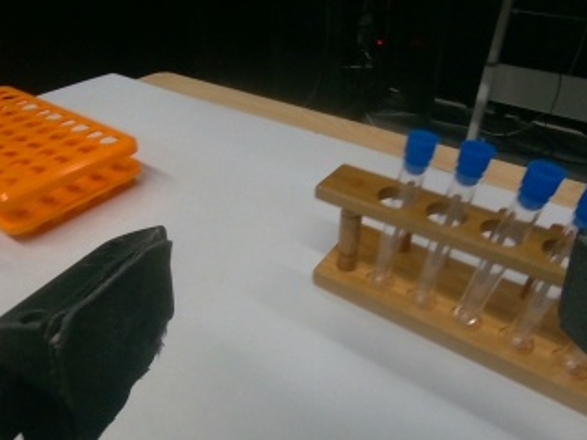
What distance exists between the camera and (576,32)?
1483 mm

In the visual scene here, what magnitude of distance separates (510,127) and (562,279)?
202.6 centimetres

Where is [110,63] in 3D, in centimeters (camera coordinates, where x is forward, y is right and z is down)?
(136.3, -60.1, -52.0)

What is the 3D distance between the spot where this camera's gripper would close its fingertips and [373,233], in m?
0.204

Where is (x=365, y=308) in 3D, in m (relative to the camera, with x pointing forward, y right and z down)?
(0.269, 0.050, 0.061)

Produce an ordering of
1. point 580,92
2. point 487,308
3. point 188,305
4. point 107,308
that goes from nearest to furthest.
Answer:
point 107,308
point 487,308
point 188,305
point 580,92

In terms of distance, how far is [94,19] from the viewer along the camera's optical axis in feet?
4.167

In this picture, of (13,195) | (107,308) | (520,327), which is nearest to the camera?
(107,308)

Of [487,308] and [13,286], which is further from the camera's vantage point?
[13,286]

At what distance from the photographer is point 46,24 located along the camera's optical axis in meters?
1.153

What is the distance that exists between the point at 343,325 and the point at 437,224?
9.7 centimetres

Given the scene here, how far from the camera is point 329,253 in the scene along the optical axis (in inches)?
11.52

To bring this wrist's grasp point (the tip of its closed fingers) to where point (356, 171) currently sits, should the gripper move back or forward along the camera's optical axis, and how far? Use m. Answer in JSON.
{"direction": "forward", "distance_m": 0.139}

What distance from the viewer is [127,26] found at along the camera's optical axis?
137.7cm

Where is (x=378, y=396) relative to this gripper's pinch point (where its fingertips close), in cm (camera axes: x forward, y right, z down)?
(10.9, 3.1, 9.3)

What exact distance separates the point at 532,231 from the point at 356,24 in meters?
1.934

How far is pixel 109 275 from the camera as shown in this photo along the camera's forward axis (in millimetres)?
68

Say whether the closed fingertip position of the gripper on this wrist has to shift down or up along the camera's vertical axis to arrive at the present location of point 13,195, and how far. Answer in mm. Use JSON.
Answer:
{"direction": "up", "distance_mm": 25}

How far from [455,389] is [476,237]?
92mm

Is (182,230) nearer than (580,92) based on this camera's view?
Yes

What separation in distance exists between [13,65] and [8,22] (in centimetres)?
10.1

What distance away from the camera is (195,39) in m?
1.608

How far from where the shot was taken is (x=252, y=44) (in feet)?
5.351

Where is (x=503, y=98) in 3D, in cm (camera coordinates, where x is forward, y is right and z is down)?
(154.4, 84.9, -49.4)

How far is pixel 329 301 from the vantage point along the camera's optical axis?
27.7 cm

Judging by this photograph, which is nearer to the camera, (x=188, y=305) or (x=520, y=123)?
(x=188, y=305)

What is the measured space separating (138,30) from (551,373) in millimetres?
1572
